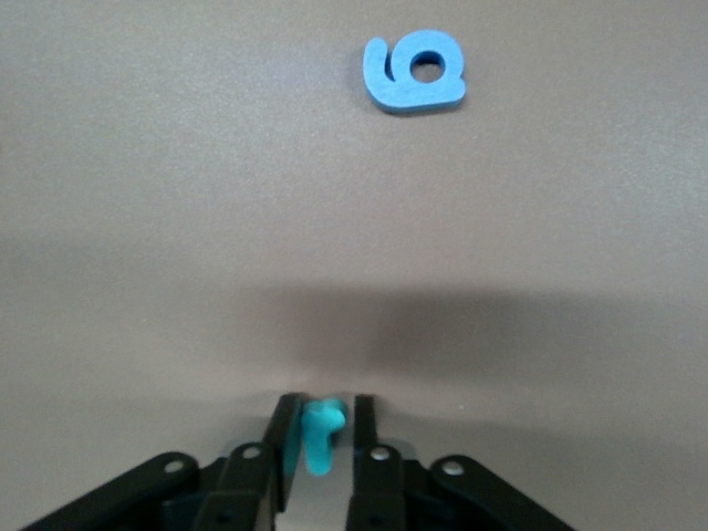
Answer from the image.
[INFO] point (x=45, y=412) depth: 16.2 cm
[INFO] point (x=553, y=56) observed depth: 14.8 cm
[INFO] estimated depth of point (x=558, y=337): 15.8 cm
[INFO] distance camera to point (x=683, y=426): 16.2 cm
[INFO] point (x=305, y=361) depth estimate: 15.9 cm
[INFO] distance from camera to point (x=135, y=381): 16.0 cm
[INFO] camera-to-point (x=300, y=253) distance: 15.5 cm
